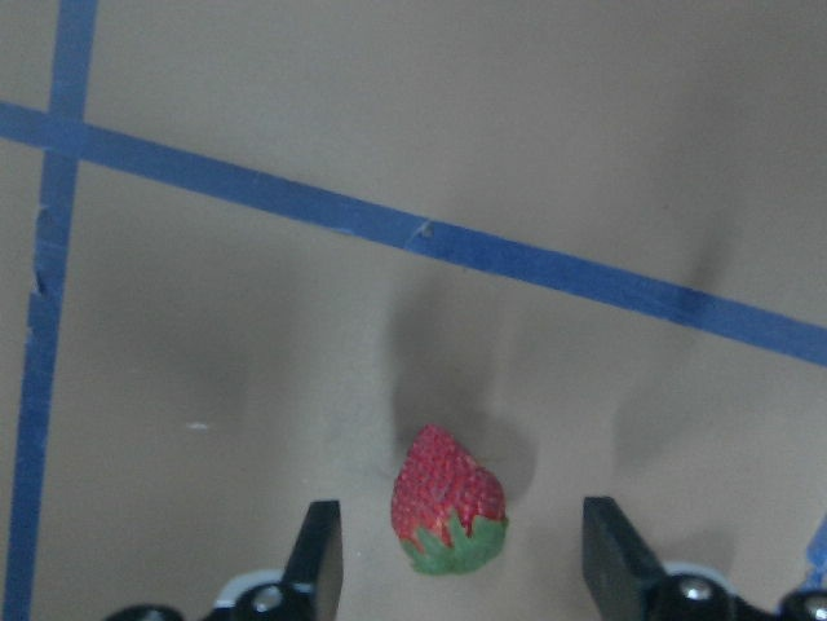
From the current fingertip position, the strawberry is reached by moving 0 cm left, 1 cm up and 1 cm back.
